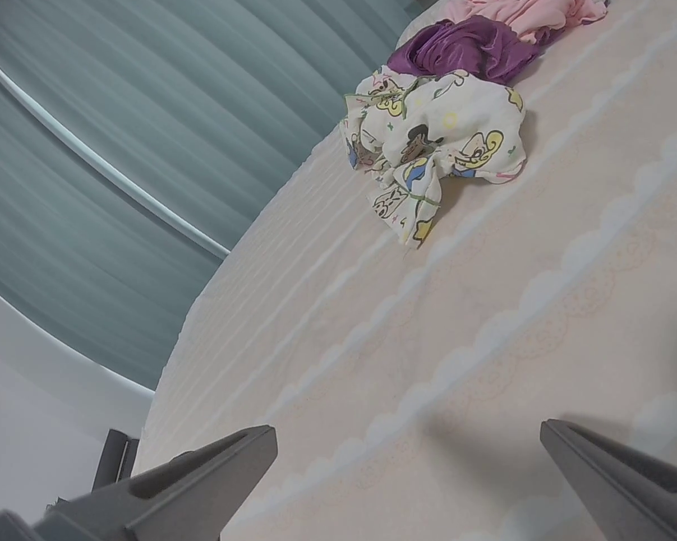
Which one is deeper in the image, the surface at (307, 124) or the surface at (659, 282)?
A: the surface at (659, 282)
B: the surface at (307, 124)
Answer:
B
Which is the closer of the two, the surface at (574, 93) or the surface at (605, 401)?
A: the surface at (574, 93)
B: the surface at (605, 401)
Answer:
B
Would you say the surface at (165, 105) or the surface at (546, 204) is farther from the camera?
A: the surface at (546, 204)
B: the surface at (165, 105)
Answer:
B
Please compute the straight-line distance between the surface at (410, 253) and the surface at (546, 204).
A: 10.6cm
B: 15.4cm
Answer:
A
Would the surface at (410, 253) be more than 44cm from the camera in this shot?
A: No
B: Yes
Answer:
A
